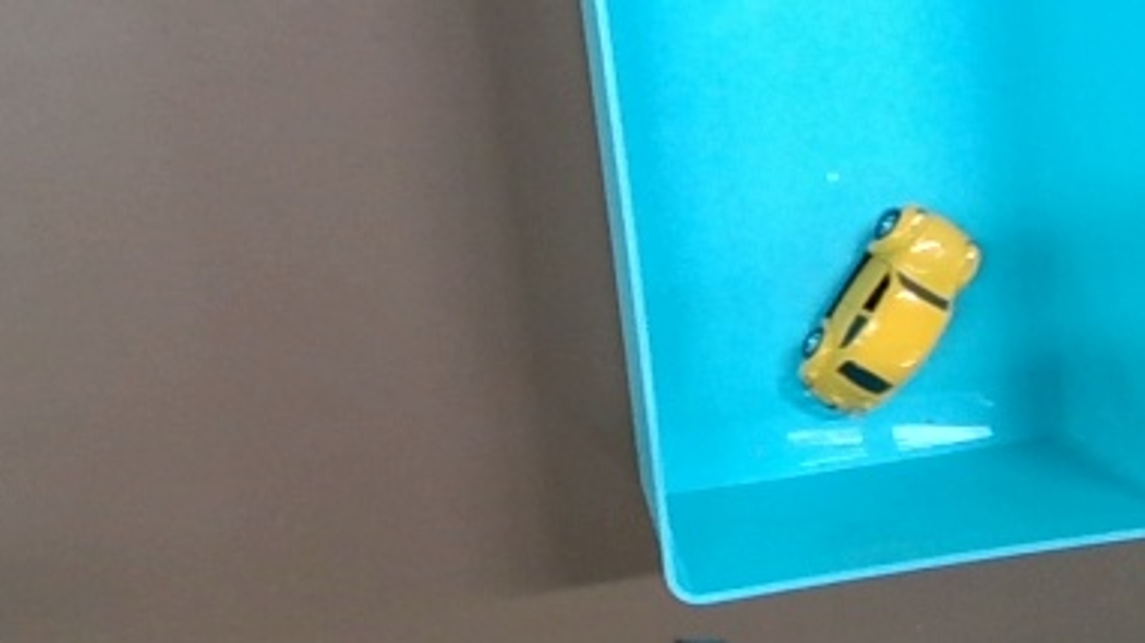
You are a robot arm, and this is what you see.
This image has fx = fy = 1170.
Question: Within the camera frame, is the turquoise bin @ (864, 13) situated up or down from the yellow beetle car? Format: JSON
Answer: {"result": "up"}

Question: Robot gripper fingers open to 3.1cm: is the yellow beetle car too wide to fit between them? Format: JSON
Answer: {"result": true}

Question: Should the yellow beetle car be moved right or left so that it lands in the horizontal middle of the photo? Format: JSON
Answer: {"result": "left"}

